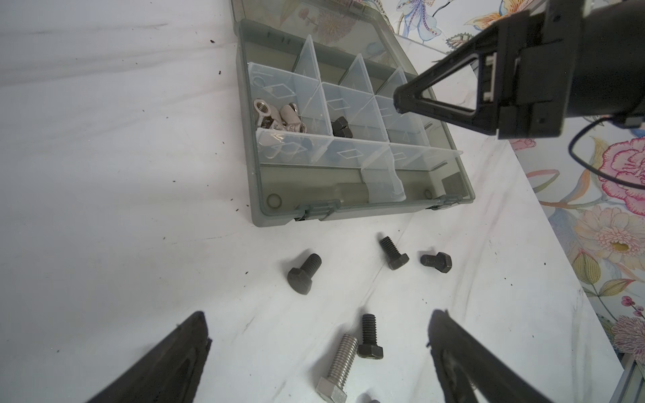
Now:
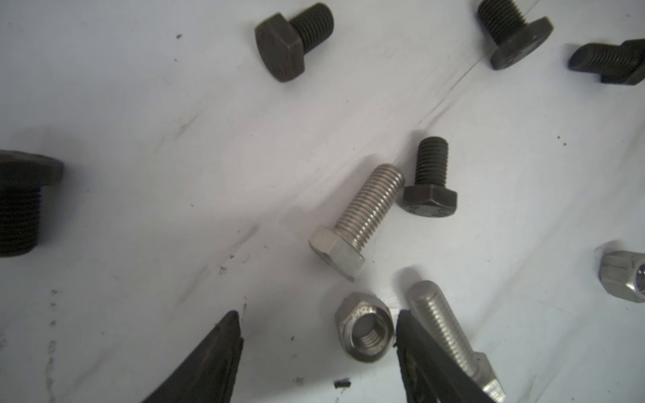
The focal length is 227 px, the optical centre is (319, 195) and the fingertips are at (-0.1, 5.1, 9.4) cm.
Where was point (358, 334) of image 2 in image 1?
out of view
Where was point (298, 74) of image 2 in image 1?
[308, 290]
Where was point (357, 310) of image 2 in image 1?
out of view
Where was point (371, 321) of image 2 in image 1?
out of view
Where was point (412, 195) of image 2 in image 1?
[362, 350]
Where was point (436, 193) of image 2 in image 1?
[374, 350]
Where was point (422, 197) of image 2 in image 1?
[368, 352]
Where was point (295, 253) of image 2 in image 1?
[305, 395]
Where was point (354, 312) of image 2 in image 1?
out of view
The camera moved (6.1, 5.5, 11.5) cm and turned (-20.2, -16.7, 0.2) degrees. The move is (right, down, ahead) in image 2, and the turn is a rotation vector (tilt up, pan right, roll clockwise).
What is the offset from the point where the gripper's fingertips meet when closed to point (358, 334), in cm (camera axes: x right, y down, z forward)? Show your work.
Match in image 1: out of view, so can't triangulate
Depth by eye ≈ 10.3 cm
Right of the camera ≈ 1.8 cm
Down from the camera ≈ 5.9 cm
Offset = (right, down, depth) - fingertips = (1.8, 5.9, 10.3) - (-0.1, 5.1, 9.4) = (1.9, 0.8, 0.9) cm
Would the fingertips close on that exact spot? maybe
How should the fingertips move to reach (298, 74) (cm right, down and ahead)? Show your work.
Match in image 1: (308, 290)
Lens distortion: small, but non-square pixels can throw off triangulation
Depth by eye ≈ 9.7 cm
Right of the camera ≈ -0.9 cm
Down from the camera ≈ -4.9 cm
Offset = (right, down, depth) - fingertips = (-0.9, -4.9, 9.7) - (-0.1, 5.1, 9.4) = (-0.8, -10.0, 0.3) cm
Would the fingertips close on that exact spot? no
